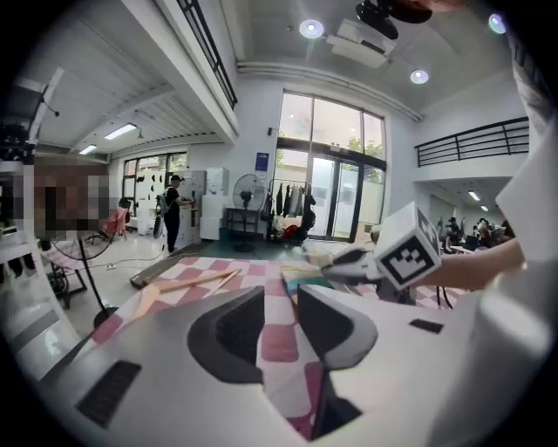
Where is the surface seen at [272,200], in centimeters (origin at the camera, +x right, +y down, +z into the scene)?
(-18.1, -56.0, 316.9)

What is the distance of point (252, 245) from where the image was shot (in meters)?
2.765

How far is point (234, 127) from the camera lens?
8.441 ft

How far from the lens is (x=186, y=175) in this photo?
2.625 meters

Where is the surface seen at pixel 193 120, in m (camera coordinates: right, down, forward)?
(-1.840, -2.217, 2.095)

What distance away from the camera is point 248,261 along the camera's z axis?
50.1 centimetres

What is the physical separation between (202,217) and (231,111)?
2360 mm

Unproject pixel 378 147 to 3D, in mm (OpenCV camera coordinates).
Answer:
(3273, -2529, 3404)

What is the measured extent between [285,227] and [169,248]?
2.628 m

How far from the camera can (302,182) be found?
321.3 cm

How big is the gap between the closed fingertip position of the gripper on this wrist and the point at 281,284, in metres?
0.294

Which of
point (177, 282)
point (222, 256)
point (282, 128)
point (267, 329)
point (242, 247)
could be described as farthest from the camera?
point (282, 128)

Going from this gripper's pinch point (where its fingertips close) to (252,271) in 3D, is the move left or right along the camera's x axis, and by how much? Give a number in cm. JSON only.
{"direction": "left", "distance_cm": 10.2}

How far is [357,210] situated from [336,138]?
2.236 metres

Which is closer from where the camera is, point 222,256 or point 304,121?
point 222,256

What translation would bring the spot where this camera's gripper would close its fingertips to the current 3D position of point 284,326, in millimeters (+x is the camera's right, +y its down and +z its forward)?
(2, 155, 115)

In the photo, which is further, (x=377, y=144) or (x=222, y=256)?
(x=377, y=144)

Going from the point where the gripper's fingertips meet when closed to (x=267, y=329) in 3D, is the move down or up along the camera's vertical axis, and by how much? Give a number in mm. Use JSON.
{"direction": "down", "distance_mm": 153}

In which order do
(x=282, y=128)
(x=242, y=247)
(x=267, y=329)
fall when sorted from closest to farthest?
(x=267, y=329), (x=242, y=247), (x=282, y=128)

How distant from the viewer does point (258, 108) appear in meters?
2.823

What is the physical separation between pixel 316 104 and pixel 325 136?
1.160m

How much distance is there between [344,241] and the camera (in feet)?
12.101

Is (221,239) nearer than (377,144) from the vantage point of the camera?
Yes

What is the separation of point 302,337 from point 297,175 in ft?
11.741

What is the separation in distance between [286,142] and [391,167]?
3.353m

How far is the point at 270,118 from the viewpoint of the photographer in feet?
9.513

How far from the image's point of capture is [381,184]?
357.1cm
